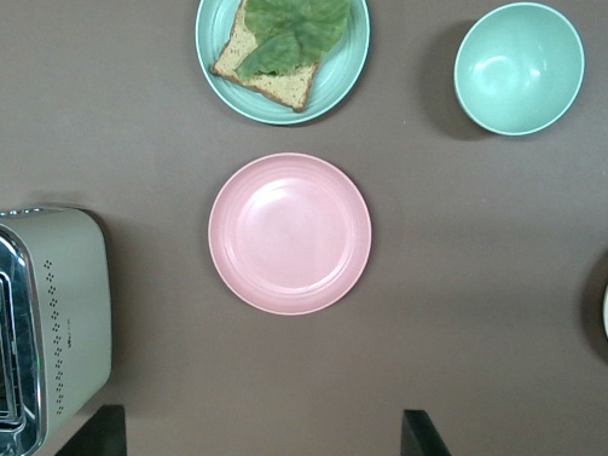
1. For someone behind the camera facing the same way, is the toaster on their left-hand side?
yes
2. Because of the toaster, which side of the frame is the risky lane, right or left?
left
